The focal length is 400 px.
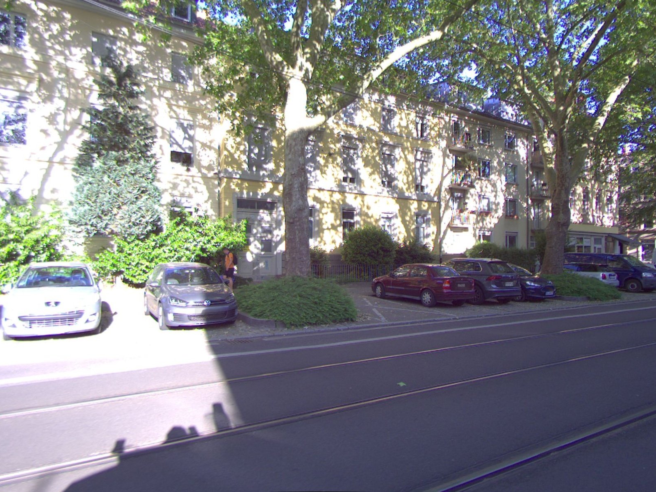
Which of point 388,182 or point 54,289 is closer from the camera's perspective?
point 54,289

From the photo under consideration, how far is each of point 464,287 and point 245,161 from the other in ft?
43.2

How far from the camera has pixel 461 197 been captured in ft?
102

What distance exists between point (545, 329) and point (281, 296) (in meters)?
5.93

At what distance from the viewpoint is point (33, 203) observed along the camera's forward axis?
55.9ft

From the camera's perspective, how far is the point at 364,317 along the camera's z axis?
35.2ft

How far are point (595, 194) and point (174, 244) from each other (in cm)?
4320

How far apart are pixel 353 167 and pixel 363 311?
16046mm

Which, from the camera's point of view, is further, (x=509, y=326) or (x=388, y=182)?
(x=388, y=182)

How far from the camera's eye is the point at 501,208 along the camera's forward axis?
34024 millimetres

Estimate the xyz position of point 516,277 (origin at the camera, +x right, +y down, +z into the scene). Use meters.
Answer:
(7.07, 1.14, 15.21)

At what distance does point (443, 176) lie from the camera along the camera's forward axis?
99.7ft

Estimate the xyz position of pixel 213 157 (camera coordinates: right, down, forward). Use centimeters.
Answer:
(-604, -446, 2120)

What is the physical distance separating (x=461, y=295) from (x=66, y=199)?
14808 mm

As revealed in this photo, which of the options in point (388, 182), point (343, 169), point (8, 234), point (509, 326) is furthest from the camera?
point (388, 182)

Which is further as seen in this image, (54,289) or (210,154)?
(210,154)

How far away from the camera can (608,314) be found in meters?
10.8

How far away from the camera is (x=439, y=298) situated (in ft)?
50.4

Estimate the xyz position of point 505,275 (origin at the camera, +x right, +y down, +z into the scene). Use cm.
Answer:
(632, 100, 1446)

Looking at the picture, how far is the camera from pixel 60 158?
17.5 m

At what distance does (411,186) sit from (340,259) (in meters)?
7.89

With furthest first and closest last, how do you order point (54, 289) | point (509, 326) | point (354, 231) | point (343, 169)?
point (343, 169)
point (354, 231)
point (509, 326)
point (54, 289)

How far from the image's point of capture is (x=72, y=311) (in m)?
7.86
